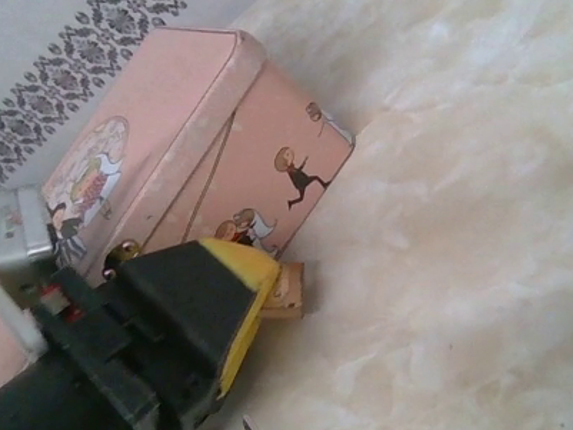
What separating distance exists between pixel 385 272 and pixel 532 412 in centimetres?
9.1

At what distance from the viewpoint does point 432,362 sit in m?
0.206

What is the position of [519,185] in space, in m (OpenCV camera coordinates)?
(0.092, -0.012, 0.221)

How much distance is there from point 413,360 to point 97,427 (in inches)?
4.65

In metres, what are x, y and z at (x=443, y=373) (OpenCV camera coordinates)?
(0.057, 0.058, 0.200)

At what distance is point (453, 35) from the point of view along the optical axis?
30.2 cm

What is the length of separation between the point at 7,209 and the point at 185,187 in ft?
0.253

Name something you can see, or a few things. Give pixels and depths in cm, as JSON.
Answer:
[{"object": "wooden block", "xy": [293, 292], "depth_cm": 25.6}, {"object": "pink tin", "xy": [186, 142], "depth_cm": 26.3}]

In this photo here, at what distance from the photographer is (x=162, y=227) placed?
27.4cm

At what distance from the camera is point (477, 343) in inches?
7.74

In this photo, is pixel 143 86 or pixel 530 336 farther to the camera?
pixel 143 86

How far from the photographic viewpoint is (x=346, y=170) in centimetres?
30.7

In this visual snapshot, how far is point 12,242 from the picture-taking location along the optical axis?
224mm

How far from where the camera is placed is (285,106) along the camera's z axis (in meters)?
0.285

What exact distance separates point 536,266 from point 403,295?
0.184ft

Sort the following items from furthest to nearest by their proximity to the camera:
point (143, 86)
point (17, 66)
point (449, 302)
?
point (17, 66) > point (143, 86) > point (449, 302)

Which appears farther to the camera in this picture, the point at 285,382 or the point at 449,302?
the point at 285,382

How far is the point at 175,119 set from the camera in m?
0.277
